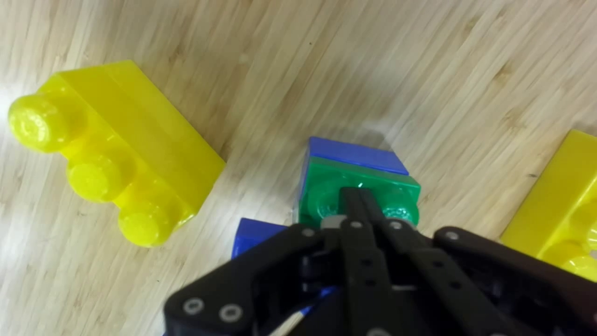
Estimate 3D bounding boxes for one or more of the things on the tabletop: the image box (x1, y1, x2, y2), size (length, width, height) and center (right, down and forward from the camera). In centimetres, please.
yellow toy block: [9, 61, 225, 247]; [9.0, 2.7, 9.4]; [-8.9, -1.5, 19.6] cm

